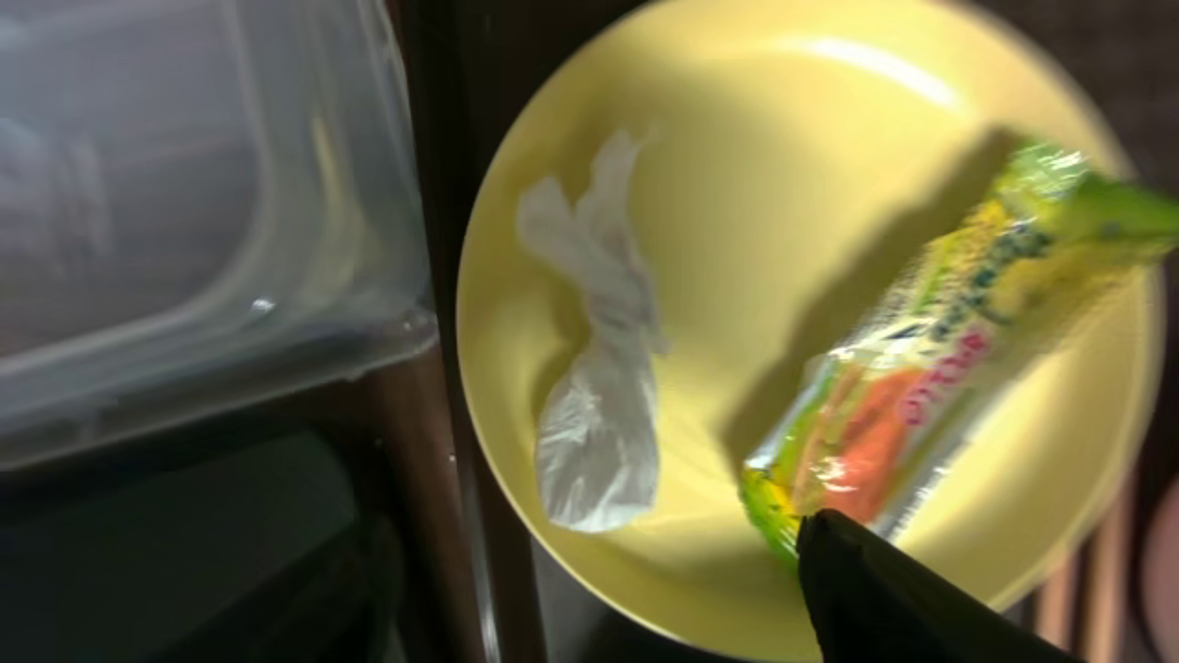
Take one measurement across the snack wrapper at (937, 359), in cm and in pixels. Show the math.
Physical size ≈ 12.8 cm
Endpoints: (768, 536), (1110, 180)
Apparent size = √((1110 - 768)² + (536 - 180)²) = 494 px
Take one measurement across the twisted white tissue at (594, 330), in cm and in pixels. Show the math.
Physical size ≈ 9.1 cm
Endpoints: (584, 193), (609, 529)
Apparent size = √((609 - 584)² + (529 - 193)²) = 337 px
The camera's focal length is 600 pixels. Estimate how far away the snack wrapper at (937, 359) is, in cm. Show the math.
Depth = focal length × physical size / apparent size = 600 × 12.8 / 494 = 15.5 cm
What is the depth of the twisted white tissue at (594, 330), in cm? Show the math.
Depth = focal length × physical size / apparent size = 600 × 9.1 / 337 = 16.2 cm
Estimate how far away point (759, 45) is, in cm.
17.1
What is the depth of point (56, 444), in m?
0.18
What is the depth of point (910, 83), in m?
0.17
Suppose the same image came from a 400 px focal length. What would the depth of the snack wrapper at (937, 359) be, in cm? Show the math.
Depth = focal length × physical size / apparent size = 400 × 12.8 / 494 = 10.4 cm
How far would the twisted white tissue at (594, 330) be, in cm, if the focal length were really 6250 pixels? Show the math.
Depth = focal length × physical size / apparent size = 6250 × 9.1 / 337 = 168.8 cm
